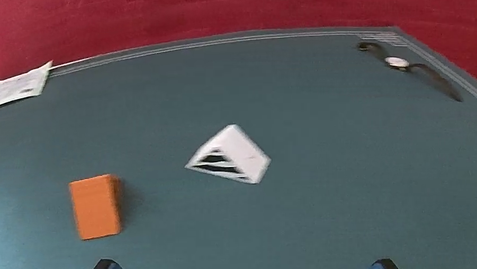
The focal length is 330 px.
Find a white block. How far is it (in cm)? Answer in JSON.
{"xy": [230, 155], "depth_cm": 23.2}
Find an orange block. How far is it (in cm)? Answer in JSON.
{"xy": [94, 196], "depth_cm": 20.3}
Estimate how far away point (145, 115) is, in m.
0.321
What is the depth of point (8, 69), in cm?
45.1
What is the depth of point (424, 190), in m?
0.226
